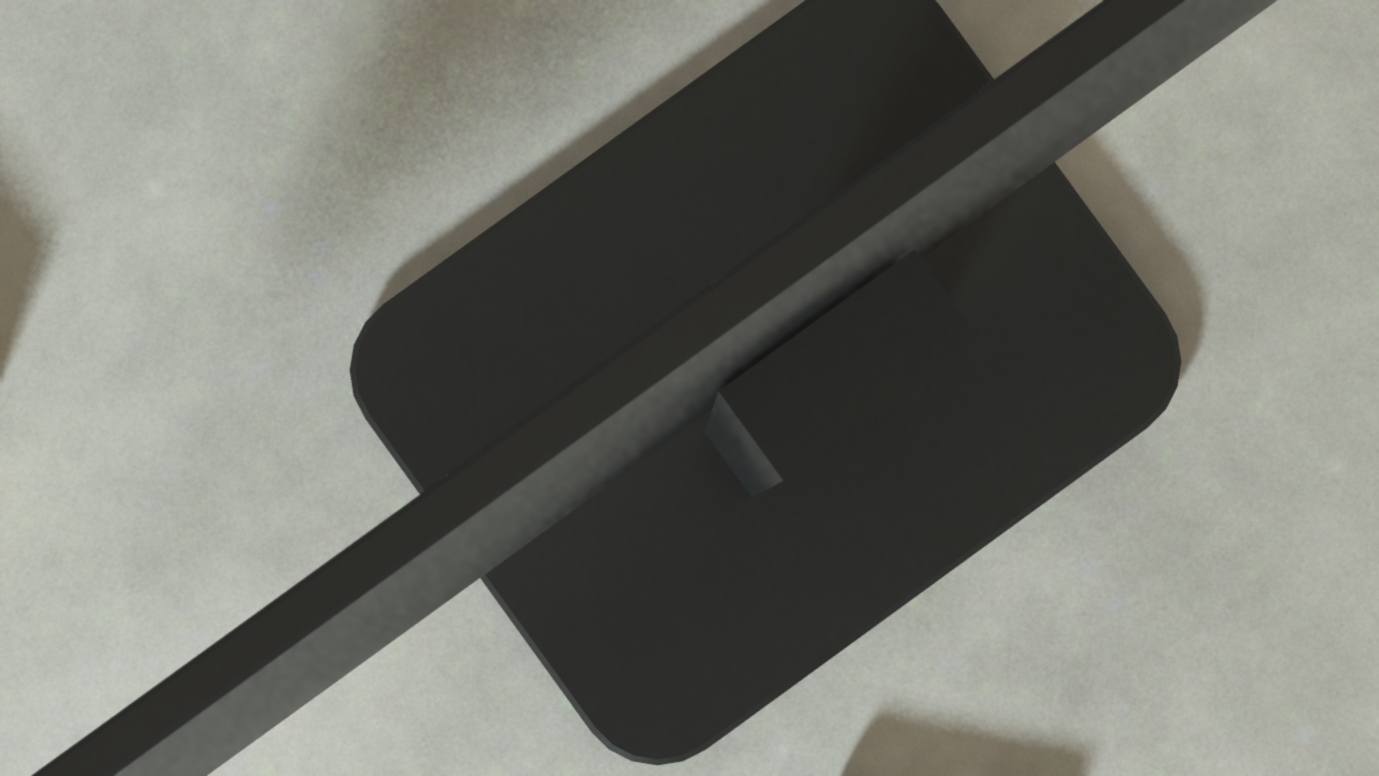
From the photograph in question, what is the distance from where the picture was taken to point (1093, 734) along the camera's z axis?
1017 mm

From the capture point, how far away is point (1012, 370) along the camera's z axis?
101.2 cm

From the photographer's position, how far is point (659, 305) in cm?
101.2

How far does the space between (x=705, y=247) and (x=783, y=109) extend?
49 mm

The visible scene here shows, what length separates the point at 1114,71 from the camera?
2.027ft

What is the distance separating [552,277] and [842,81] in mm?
109

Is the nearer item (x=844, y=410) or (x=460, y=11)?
(x=844, y=410)

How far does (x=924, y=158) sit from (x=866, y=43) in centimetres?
47.9

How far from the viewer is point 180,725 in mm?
538

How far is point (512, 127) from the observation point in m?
1.02

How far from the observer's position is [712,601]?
1.01 meters

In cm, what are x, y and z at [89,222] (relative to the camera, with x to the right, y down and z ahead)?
(-18.7, -5.2, 102.2)

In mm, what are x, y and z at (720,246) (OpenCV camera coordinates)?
(10, -44, 1013)

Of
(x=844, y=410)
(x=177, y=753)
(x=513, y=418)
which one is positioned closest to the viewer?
(x=177, y=753)

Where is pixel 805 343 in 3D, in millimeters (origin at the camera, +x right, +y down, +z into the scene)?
(26, -10, 741)

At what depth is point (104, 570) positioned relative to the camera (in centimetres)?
101.7

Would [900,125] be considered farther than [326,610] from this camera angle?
Yes

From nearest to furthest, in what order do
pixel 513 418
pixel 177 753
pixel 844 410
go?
1. pixel 177 753
2. pixel 844 410
3. pixel 513 418

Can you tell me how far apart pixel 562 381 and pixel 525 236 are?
4.6 centimetres

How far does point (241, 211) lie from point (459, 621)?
14.5cm

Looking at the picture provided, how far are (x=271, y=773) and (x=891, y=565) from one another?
0.20m

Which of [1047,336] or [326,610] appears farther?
[1047,336]

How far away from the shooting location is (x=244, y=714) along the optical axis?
67.2 centimetres
